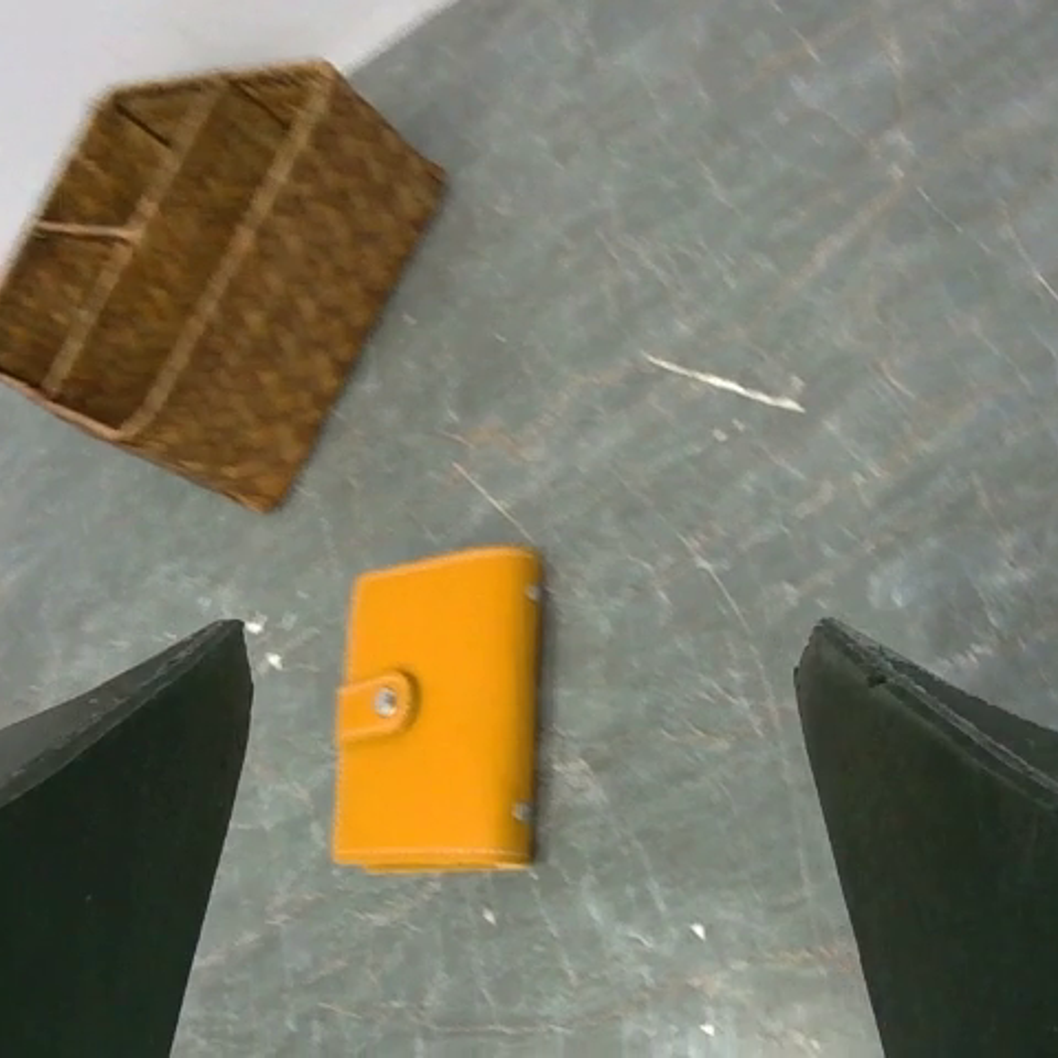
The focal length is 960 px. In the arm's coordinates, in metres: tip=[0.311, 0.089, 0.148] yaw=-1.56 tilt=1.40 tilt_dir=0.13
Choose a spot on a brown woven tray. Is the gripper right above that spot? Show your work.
Brown woven tray: pixel (230, 281)
Where the gripper would land: (833, 793)
Error right in the picture ≈ -0.194 m
Error up in the picture ≈ 0.221 m
Picture right, in the arm's axes = (cos(yaw), sin(yaw)) = (cos(-1.56), sin(-1.56)) = (0.011, -1.000)
Picture up, in the arm's axes = (-sin(yaw), cos(yaw)) = (1.000, 0.011)
Move = error right · picture right + error up · picture up = -0.194 · (0.011, -1.000) + 0.221 · (1.000, 0.011) = (0.219, 0.196) m
New position = tip + move = (0.311, 0.089) + (0.219, 0.196) = (0.530, 0.285) m
Length of the move = √(0.219² + 0.196²) = 0.294 m
Lined up (within 0.02 m)? 0.294 ≥ 0.02, so no
